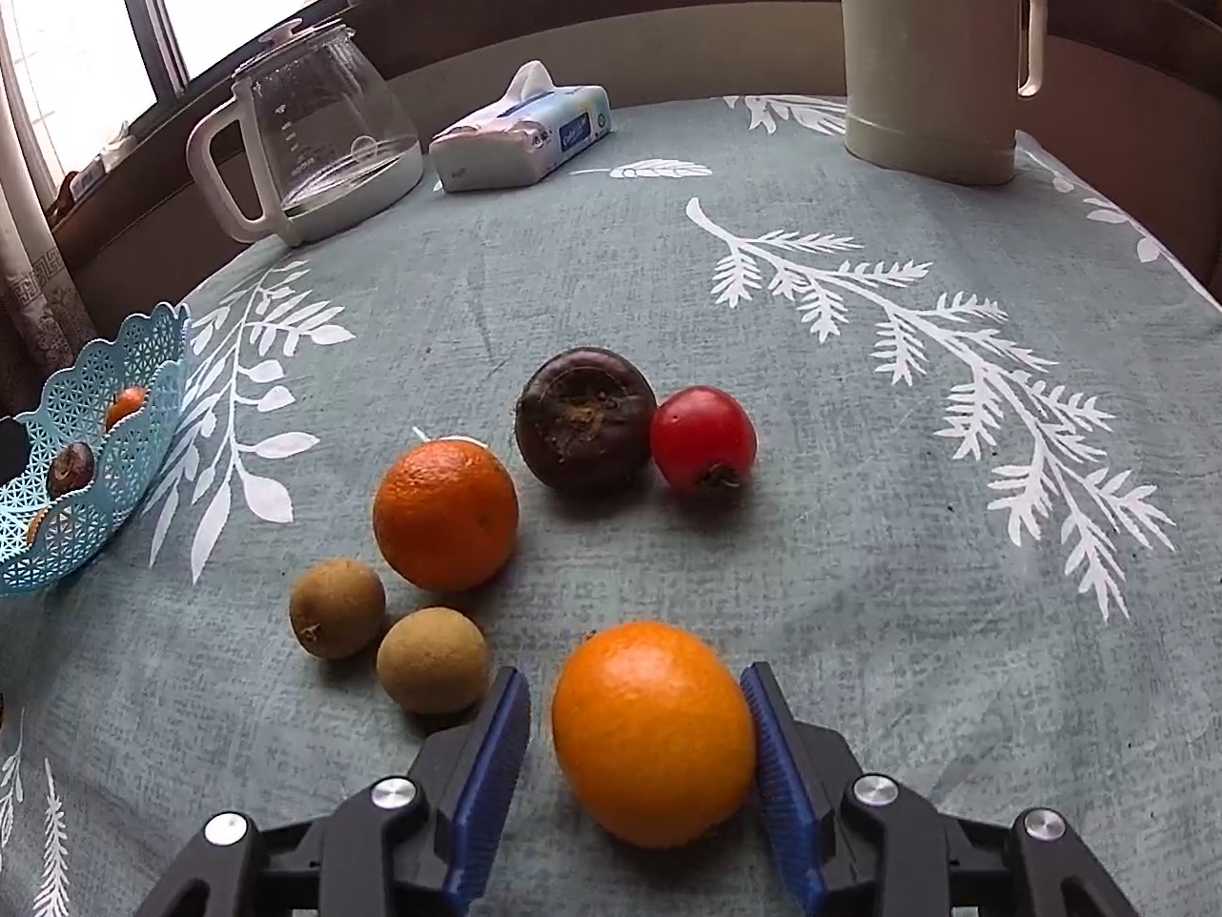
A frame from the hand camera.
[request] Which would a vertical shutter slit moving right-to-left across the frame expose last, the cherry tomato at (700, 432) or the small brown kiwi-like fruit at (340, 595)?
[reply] the small brown kiwi-like fruit
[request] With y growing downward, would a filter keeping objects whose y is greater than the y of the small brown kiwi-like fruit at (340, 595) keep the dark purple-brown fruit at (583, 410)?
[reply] no
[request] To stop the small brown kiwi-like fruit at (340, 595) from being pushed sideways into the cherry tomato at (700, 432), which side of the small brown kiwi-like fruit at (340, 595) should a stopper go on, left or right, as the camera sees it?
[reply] right
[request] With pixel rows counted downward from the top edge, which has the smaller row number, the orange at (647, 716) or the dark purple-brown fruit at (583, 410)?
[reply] the dark purple-brown fruit
